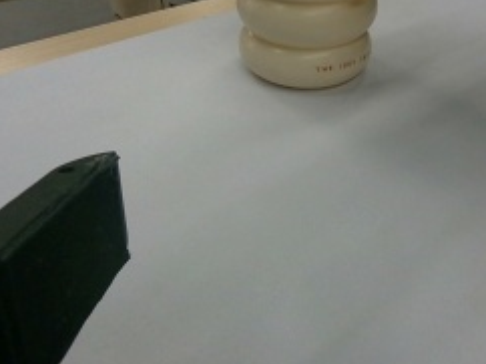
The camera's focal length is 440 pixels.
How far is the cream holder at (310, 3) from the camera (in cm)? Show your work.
Physical size ≈ 9.7 cm
Opposite edges: (237, 4), (376, 4)
Apparent size = 376 − 237 = 139 px
Distance from the camera = focal length × physical size ÷ apparent size = 440 × 9.7 ÷ 139 = 30.7 cm
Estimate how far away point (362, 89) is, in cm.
32.9
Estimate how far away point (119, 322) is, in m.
0.176
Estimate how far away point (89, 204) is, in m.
0.076
